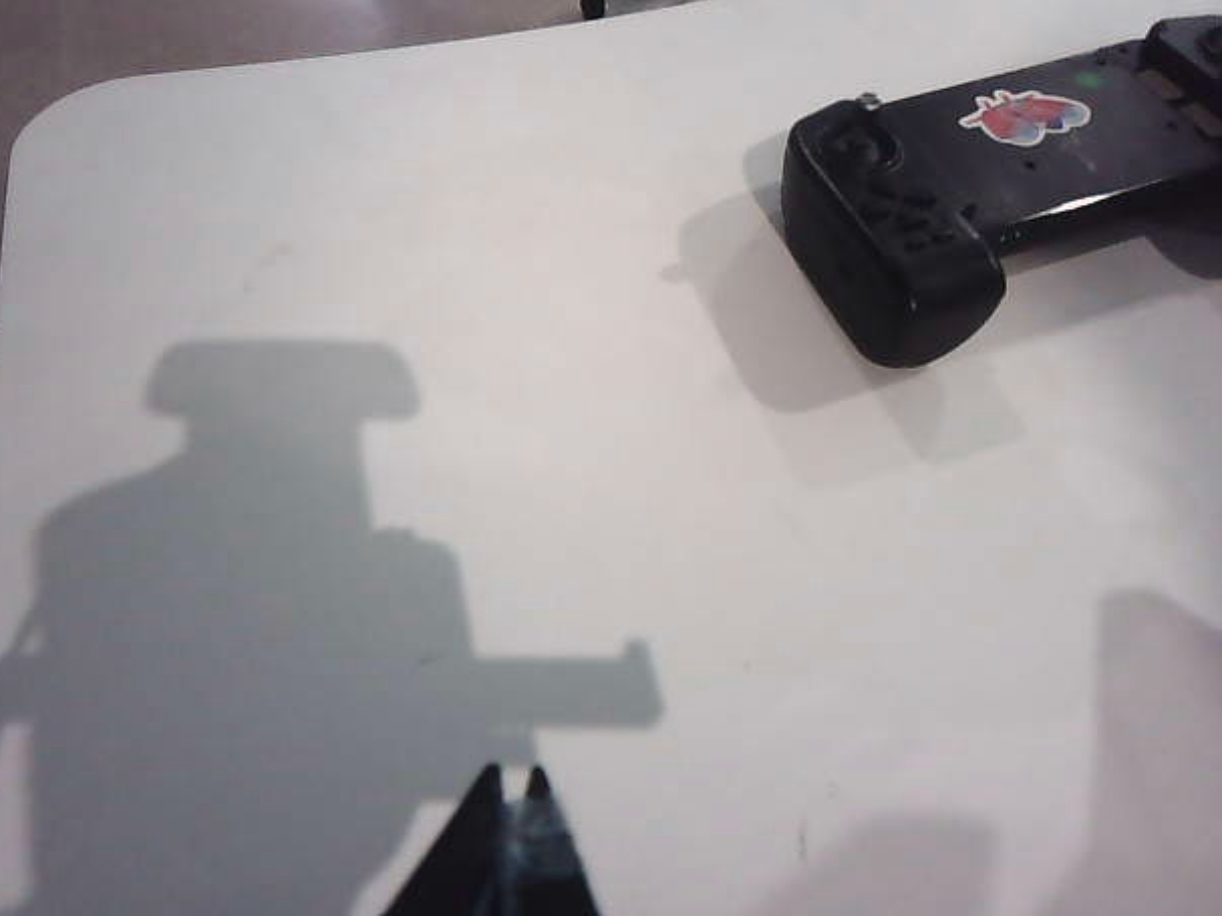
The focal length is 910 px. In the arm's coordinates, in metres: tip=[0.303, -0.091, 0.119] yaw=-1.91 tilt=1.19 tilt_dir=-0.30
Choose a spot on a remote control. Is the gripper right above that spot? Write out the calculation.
Remote control: at (985, 180)
Where the gripper would land: below the image
Error right in the image ≈ 0.137 m
Error up in the image ≈ 0.258 m
Image right, in the arm's axes = (cos(yaw), sin(yaw)) = (cos(-1.91), sin(-1.91)) = (-0.333, -0.943)
Image up, in the arm's axes = (-sin(yaw), cos(yaw)) = (0.943, -0.333)
Move = error right × image right + error up × image up = 0.137 × (-0.333, -0.943) + 0.258 × (0.943, -0.333) = (0.198, -0.215) m
Target = tip + move = (0.303, -0.091) + (0.198, -0.215) = (0.501, -0.306) m
Distance to move = √(0.198² + (-0.215)²) = 0.292 m
Lined up (within 0.02 m)? 0.292 ≥ 0.02, so no
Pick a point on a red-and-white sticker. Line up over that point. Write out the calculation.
Red-and-white sticker: at (1023, 113)
Where the gripper would land: below the image
Error right in the image ≈ 0.160 m
Error up in the image ≈ 0.298 m
Image right, in the arm's axes = (cos(yaw), sin(yaw)) = (cos(-1.91), sin(-1.91)) = (-0.333, -0.943)
Image up, in the arm's axes = (-sin(yaw), cos(yaw)) = (0.943, -0.333)
Move = error right × image right + error up × image up = 0.160 × (-0.333, -0.943) + 0.298 × (0.943, -0.333) = (0.228, -0.250) m
Target = tip + move = (0.303, -0.091) + (0.228, -0.250) = (0.531, -0.341) m
Distance to move = √(0.228² + (-0.250)²) = 0.338 m
Already lined up (within 0.02 m)? 0.338 ≥ 0.02, so no
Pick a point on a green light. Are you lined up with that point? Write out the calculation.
Green light: at (1086, 81)
Where the gripper would land: below the image
Error right in the image ≈ 0.190 m
Error up in the image ≈ 0.318 m
Image right, in the arm's axes = (cos(yaw), sin(yaw)) = (cos(-1.91), sin(-1.91)) = (-0.333, -0.943)
Image up, in the arm's axes = (-sin(yaw), cos(yaw)) = (0.943, -0.333)
Move = error right × image right + error up × image up = 0.190 × (-0.333, -0.943) + 0.318 × (0.943, -0.333) = (0.237, -0.285) m
Target = tip + move = (0.303, -0.091) + (0.237, -0.285) = (0.540, -0.376) m
Distance to move = √(0.237² + (-0.285)²) = 0.371 m
Lined up (within 0.02 m)? 0.371 ≥ 0.02, so no
